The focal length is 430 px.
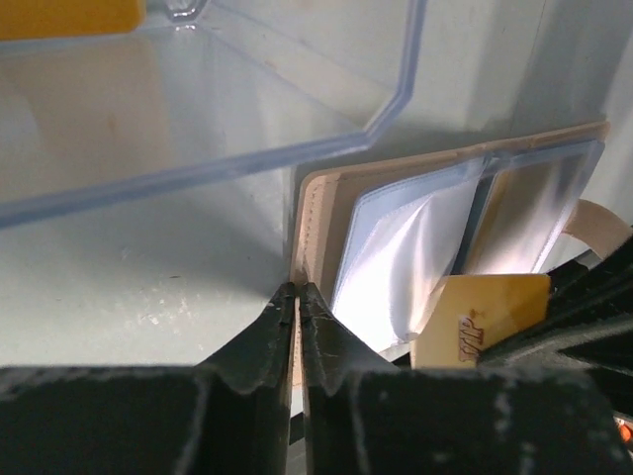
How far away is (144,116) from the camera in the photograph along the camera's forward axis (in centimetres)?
9.3

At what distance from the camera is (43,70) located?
7.9 cm

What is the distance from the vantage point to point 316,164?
125 mm

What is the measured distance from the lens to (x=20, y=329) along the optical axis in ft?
0.35

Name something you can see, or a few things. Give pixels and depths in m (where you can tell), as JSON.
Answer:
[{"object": "credit card", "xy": [485, 308], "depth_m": 0.178}, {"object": "clear box", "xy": [175, 168]}, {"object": "card holder", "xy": [317, 212], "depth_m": 0.134}]

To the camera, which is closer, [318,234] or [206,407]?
[206,407]

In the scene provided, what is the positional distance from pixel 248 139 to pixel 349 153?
3.4 cm

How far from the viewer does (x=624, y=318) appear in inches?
5.75

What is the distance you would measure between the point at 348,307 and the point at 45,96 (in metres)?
0.12

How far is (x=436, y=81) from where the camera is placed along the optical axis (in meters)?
0.13

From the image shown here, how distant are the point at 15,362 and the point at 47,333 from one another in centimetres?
1.2

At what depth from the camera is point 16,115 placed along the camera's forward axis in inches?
3.18

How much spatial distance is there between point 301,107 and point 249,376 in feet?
0.23

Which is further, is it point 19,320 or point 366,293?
point 366,293

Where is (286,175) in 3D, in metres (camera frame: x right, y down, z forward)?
(-0.009, -0.018, 0.122)

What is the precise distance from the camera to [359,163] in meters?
0.13

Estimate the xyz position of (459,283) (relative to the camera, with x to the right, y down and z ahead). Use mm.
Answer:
(60, 19, 182)

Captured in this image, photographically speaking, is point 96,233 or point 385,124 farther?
point 385,124
